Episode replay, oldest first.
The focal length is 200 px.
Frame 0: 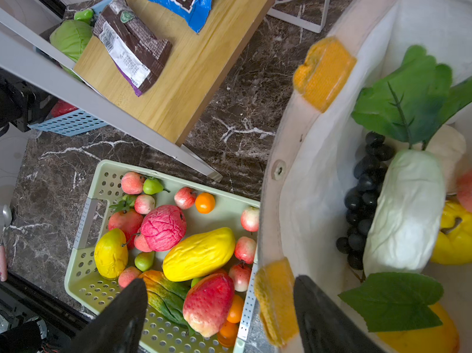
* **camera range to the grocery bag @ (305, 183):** 7 in
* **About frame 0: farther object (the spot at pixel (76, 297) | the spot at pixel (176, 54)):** the spot at pixel (76, 297)
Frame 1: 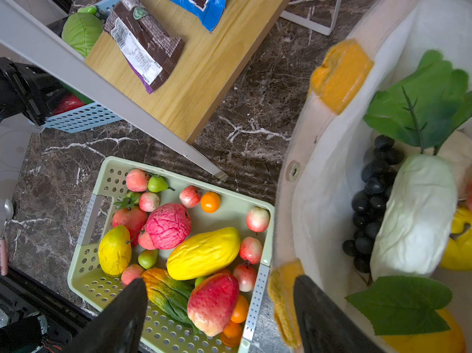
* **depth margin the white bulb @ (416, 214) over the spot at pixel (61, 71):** 4 in
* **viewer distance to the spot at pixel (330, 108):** 6 in
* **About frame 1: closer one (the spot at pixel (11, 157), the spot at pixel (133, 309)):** the spot at pixel (133, 309)
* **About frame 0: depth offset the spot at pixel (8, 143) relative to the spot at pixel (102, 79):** 11 in
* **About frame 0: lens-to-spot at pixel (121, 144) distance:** 16 in
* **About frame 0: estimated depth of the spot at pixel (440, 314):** 8 in
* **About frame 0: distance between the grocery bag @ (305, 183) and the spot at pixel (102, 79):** 10 in
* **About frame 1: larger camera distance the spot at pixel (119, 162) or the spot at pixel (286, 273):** the spot at pixel (119, 162)
